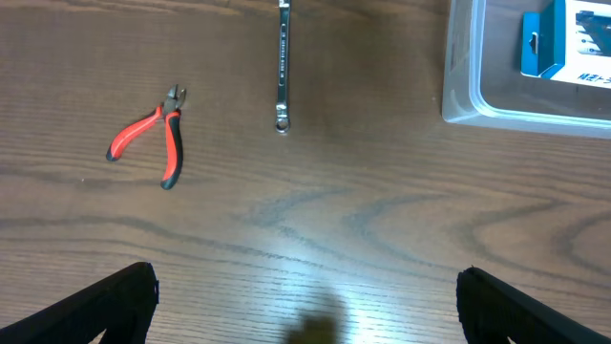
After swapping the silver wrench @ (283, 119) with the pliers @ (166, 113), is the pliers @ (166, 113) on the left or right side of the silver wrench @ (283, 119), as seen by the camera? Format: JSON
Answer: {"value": "right"}
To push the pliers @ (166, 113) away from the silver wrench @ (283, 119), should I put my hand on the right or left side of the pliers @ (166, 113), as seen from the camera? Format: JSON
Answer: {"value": "right"}
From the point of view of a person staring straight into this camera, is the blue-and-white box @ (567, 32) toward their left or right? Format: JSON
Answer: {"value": "left"}
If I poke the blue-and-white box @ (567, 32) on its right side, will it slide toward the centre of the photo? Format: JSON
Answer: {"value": "yes"}
